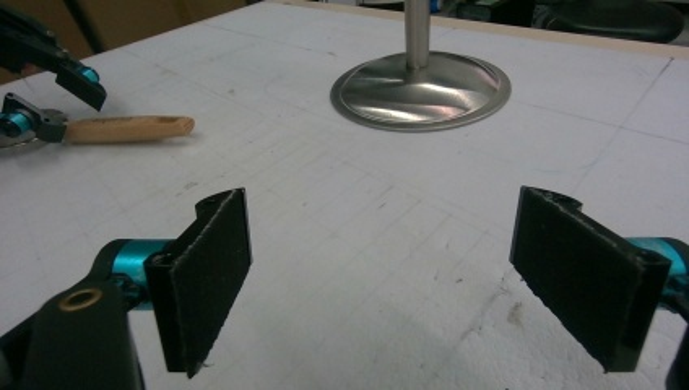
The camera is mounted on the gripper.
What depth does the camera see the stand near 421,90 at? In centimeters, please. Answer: 27.8
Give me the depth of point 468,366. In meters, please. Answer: 0.127
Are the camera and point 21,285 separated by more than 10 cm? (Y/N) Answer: Y.
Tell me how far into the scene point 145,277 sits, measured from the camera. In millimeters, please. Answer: 63
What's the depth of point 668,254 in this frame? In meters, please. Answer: 0.069
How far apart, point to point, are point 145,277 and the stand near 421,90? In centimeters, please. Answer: 25.5
